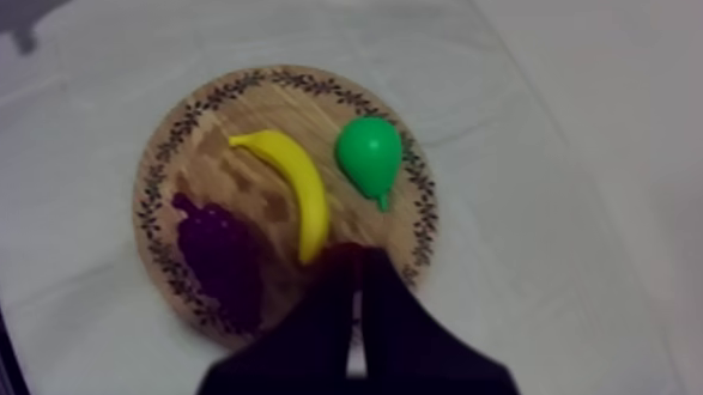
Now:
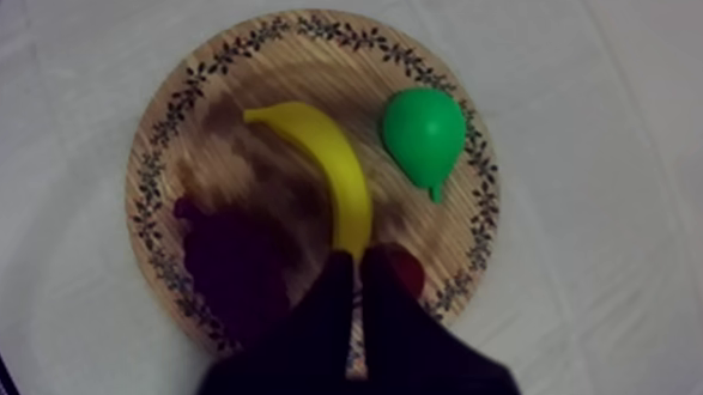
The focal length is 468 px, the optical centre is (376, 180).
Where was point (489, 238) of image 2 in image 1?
[430, 240]
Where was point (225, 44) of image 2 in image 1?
[216, 89]
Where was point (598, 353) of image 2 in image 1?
[547, 349]
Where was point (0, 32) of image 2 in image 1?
[37, 70]
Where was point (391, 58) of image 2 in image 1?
[344, 100]
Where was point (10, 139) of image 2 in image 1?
[39, 151]
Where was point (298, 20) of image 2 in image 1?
[272, 73]
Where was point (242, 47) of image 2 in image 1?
[229, 91]
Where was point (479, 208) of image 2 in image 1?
[421, 215]
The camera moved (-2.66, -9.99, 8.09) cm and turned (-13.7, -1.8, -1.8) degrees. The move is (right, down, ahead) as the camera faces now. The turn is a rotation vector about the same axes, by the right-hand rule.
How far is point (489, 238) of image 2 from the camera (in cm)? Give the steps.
Match in image 1: (430, 240)
Lens distortion: small
With the camera's turn undone = (430, 240) rotated by (13.7, 1.8, 1.8) degrees = (445, 129)
Shift in y = 129 − 238 = -109 px
Pixels from centre = 129 − 180 = -51 px
Depth = (focal length × move down − pixels from centre × move ahead) ÷ shift = (468 × (-9.99) − (-51) × 8.09) ÷ (-109) = (-4675.32 − (-412.59)) ÷ (-109) = -4262.73 ÷ (-109) = 39.1 cm
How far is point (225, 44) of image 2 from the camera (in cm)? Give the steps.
Match in image 1: (216, 89)
Lens distortion: too large to triangulate
Estimated depth ≈ 35.5 cm
